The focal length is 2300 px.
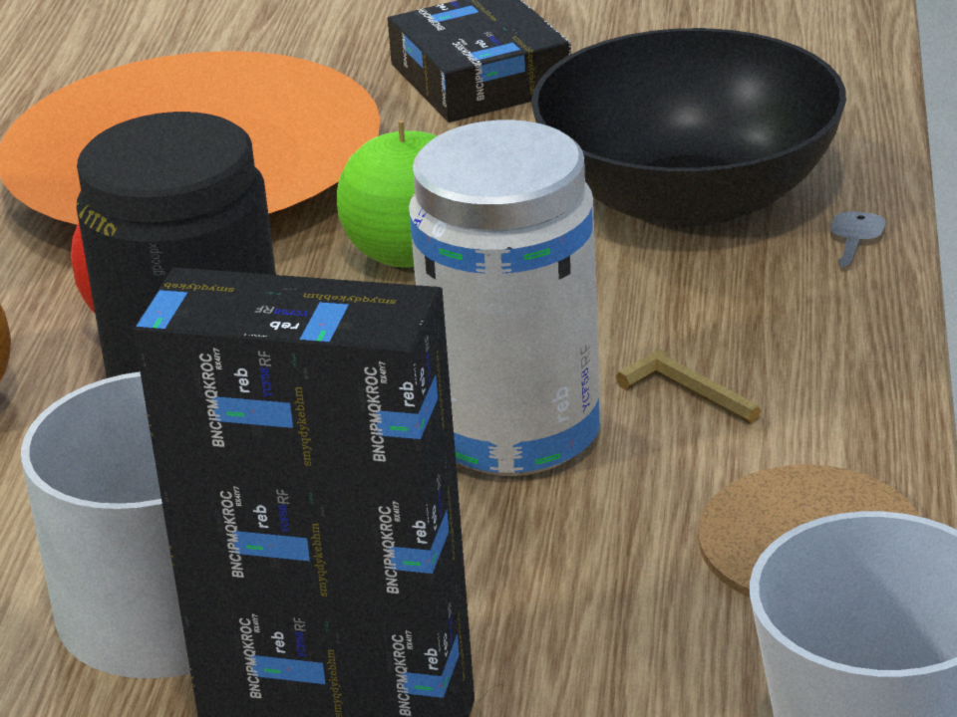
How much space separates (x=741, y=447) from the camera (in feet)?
3.084

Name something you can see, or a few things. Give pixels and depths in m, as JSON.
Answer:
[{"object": "bowl", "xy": [693, 120], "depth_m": 1.154}]

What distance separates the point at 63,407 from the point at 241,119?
37.6 cm

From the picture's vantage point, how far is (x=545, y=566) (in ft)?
2.897

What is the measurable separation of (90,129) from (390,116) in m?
0.156

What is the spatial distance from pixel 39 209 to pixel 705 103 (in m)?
0.333

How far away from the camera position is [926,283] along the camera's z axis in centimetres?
103.7

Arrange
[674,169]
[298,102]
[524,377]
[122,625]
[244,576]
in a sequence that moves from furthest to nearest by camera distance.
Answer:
1. [298,102]
2. [674,169]
3. [524,377]
4. [122,625]
5. [244,576]

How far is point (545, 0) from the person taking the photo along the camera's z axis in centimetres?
131.5

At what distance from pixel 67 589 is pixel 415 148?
0.997ft

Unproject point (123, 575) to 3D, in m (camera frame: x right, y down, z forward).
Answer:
(-0.126, 0.077, 0.815)

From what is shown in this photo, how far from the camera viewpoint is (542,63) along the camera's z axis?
120.0 cm

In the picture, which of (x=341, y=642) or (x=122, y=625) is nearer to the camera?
(x=341, y=642)

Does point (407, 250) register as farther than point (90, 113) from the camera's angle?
No

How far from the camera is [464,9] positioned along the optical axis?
124.1 centimetres

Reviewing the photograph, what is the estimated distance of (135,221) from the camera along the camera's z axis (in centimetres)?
89.0

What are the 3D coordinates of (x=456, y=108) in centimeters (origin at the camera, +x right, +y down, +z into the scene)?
(-1.2, -13.0, 119.2)

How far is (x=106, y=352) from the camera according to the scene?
940 mm
